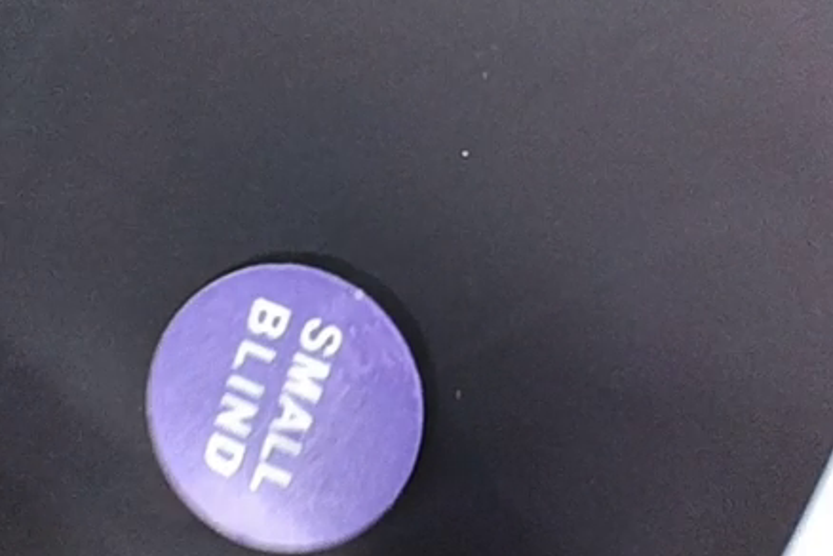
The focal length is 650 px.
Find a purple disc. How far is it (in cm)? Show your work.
Position in the image: (282, 397)
Edge pixels: (184, 307), (385, 508)
Span in the image = √((385 − 184)² + (508 − 307)²) = 284 px
Physical span ≈ 4.6 cm
Distance from the camera = focal length × physical span / span in the image = 650 × 4.6 / 284 = 10.5 cm
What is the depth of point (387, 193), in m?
0.10
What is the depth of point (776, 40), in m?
0.10
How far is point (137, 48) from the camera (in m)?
0.11
